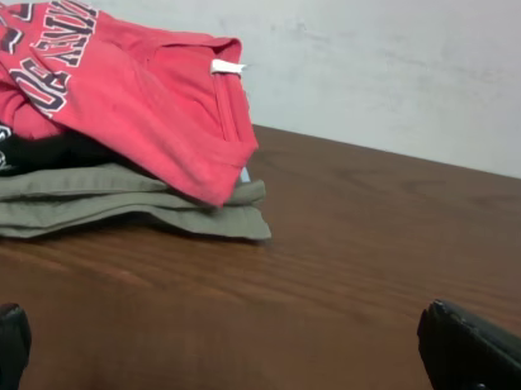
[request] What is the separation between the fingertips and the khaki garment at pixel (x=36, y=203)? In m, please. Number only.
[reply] 0.259
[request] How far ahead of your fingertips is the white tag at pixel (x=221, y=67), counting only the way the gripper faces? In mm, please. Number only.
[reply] 296
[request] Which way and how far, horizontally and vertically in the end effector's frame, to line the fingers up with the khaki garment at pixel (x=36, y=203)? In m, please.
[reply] left: 0.144, down: 0.082
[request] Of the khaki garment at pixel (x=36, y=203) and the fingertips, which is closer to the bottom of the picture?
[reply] the fingertips
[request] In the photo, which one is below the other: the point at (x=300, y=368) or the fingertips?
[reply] the point at (x=300, y=368)
